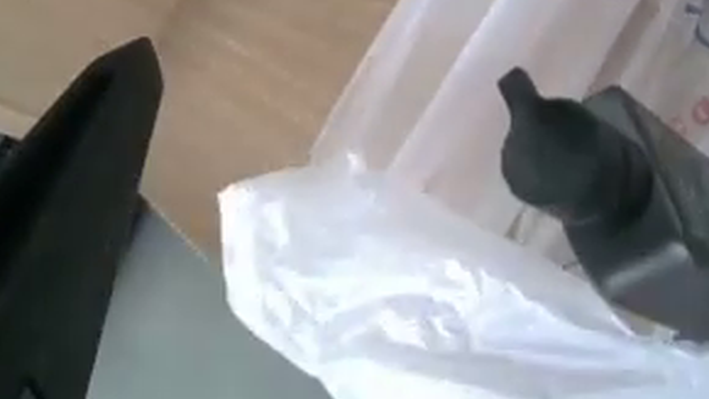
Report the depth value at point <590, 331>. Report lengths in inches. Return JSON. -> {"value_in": 9}
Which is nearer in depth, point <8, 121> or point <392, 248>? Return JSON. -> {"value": "point <392, 248>"}
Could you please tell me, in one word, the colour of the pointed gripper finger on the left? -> Black
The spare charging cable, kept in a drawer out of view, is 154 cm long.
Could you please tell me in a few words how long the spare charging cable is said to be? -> 154 cm long
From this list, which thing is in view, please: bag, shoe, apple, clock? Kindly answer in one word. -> Bag
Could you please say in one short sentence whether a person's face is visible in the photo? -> No, there is no face visible.
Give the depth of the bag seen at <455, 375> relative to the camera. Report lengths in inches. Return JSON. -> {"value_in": 10}
